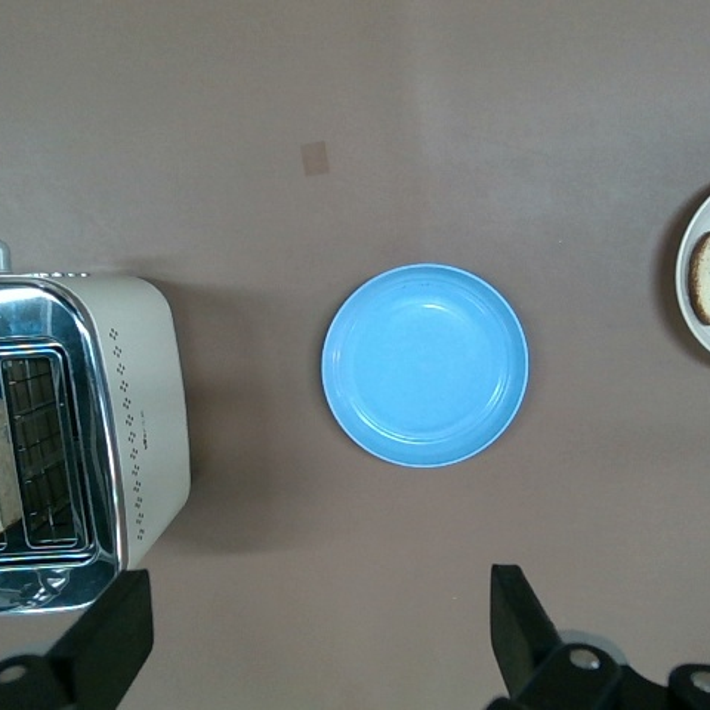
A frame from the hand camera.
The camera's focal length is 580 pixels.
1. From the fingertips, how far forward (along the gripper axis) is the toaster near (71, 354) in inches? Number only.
9
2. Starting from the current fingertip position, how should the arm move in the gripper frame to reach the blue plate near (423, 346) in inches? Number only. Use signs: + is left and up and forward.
(-3, +2, +16)
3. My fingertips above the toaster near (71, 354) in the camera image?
no
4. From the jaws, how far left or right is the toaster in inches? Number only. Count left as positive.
+7
